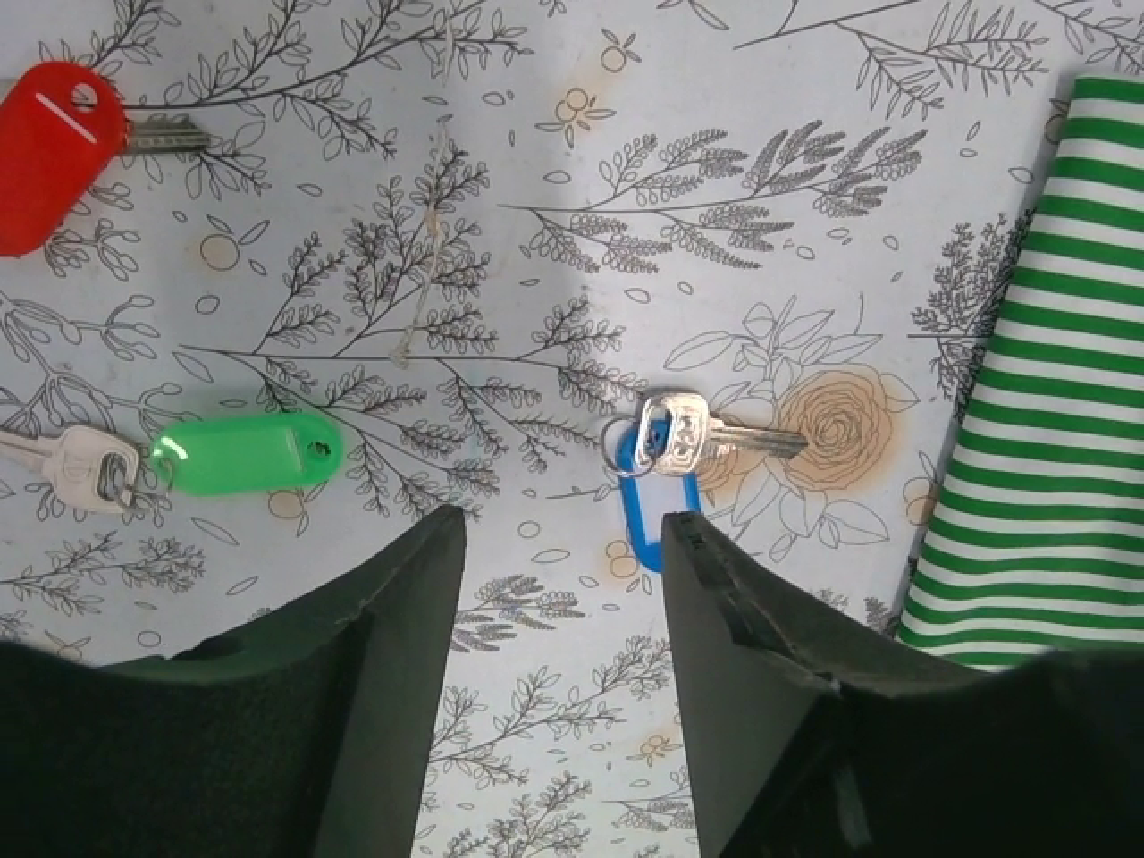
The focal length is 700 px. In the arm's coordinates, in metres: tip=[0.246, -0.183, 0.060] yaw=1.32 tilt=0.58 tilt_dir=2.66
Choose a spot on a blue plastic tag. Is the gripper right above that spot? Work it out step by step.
Blue plastic tag: pixel (653, 496)
Spot straight below the gripper: (534, 447)
Offset right in the image ~ 0.035 m
Offset up in the image ~ -0.015 m
Image right, in the arm's axes = (cos(yaw), sin(yaw)) = (cos(1.32), sin(1.32)) = (0.248, 0.969)
Image up, in the arm's axes = (-sin(yaw), cos(yaw)) = (-0.969, 0.248)
Move = offset right * image right + offset up * image up = 0.035 * (0.248, 0.969) + (-0.015) * (-0.969, 0.248) = (0.023, 0.030) m
Goal = tip + move = (0.246, -0.183) + (0.023, 0.030) = (0.269, -0.153) m
Length of the move = sqrt(0.023**2 + 0.030**2) = 0.038 m
Lined up (within 0.02 m)? 0.038 >= 0.02, so no
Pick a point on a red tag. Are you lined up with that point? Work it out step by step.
Red tag: pixel (58, 142)
Spot straight below the gripper: (534, 447)
Offset right in the image ~ -0.108 m
Offset up in the image ~ 0.079 m
Image right, in the arm's axes = (cos(yaw), sin(yaw)) = (cos(1.32), sin(1.32)) = (0.248, 0.969)
Image up, in the arm's axes = (-sin(yaw), cos(yaw)) = (-0.969, 0.248)
Move = offset right * image right + offset up * image up = -0.108 * (0.248, 0.969) + 0.079 * (-0.969, 0.248) = (-0.103, -0.085) m
Goal = tip + move = (0.246, -0.183) + (-0.103, -0.085) = (0.143, -0.268) m
Length of the move = sqrt((-0.103)**2 + (-0.085)**2) = 0.134 m
Lined up (within 0.02 m)? 0.134 >= 0.02, so no
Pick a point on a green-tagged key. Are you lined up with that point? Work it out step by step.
Green-tagged key: pixel (272, 451)
Spot straight below the gripper: (534, 447)
Offset right in the image ~ -0.070 m
Offset up in the image ~ 0.004 m
Image right, in the arm's axes = (cos(yaw), sin(yaw)) = (cos(1.32), sin(1.32)) = (0.248, 0.969)
Image up, in the arm's axes = (-sin(yaw), cos(yaw)) = (-0.969, 0.248)
Move = offset right * image right + offset up * image up = -0.070 * (0.248, 0.969) + 0.004 * (-0.969, 0.248) = (-0.021, -0.067) m
Goal = tip + move = (0.246, -0.183) + (-0.021, -0.067) = (0.225, -0.250) m
Length of the move = sqrt((-0.021)**2 + (-0.067)**2) = 0.070 m
Lined up (within 0.02 m)? 0.070 >= 0.02, so no
